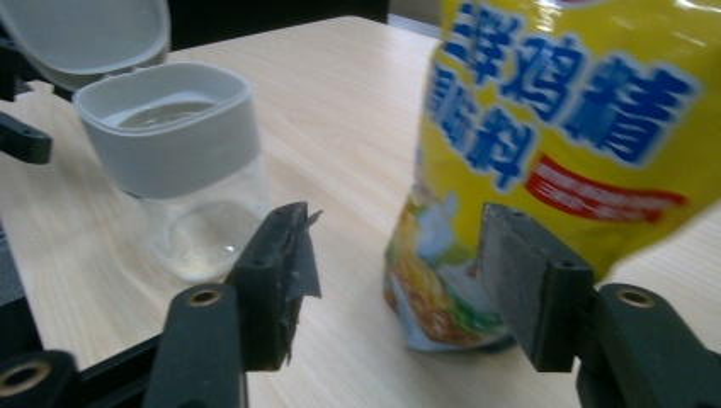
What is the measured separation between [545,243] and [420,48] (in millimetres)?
548

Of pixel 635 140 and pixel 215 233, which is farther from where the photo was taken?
pixel 215 233

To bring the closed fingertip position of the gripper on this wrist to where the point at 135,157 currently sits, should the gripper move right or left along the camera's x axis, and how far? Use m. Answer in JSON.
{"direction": "left", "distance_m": 0.109}

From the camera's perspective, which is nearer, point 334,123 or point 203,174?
point 203,174

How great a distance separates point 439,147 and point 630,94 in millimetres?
64

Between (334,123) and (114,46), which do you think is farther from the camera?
(334,123)

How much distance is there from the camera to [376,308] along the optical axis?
21.2cm

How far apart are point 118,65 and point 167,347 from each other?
21.1 cm

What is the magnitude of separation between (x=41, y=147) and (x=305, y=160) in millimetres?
180

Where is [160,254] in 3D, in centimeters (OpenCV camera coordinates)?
(-13.0, 3.3, 23.9)

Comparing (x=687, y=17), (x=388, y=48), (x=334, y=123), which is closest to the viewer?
(x=687, y=17)

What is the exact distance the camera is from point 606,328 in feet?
0.202

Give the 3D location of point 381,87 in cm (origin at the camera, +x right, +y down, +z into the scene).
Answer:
(2.7, -14.3, 45.3)

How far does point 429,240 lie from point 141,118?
166 mm

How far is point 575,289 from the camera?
0.227 ft

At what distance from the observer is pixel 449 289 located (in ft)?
0.517

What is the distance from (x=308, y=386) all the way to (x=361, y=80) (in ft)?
1.250

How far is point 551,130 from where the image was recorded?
10.8 cm

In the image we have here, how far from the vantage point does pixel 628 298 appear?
0.065m

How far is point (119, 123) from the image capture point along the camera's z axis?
0.192 m

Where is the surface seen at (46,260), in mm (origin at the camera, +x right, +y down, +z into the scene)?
(-205, 37, 240)

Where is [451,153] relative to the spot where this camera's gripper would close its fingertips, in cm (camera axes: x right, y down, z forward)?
(2.5, -2.5, 2.6)

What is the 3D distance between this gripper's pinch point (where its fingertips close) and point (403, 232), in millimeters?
71

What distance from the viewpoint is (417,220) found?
0.168 m

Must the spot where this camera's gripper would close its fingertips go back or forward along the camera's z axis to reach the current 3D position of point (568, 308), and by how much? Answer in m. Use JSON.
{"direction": "back", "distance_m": 0.042}

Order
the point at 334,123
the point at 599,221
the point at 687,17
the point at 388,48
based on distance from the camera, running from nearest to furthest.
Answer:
the point at 687,17 < the point at 599,221 < the point at 334,123 < the point at 388,48

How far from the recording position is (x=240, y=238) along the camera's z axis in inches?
9.58
